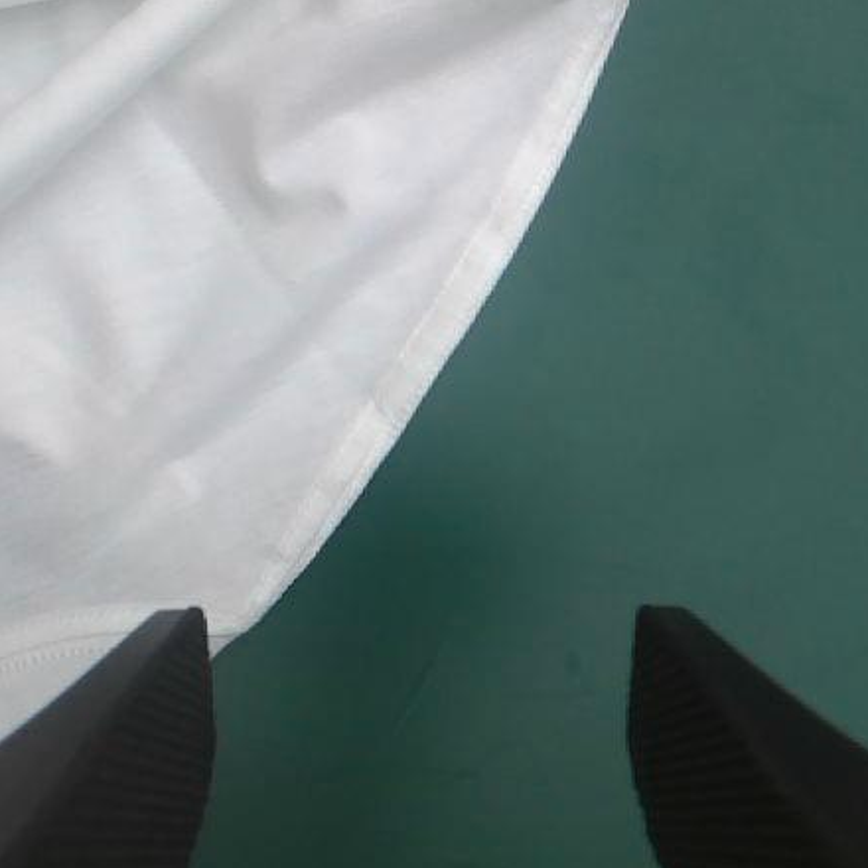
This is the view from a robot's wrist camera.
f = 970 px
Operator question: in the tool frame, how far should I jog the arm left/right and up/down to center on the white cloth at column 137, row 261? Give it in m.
It's 0.065 metres to the left and 0.027 metres up.
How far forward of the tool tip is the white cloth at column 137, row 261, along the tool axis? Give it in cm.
That'd be 12.5 centimetres.
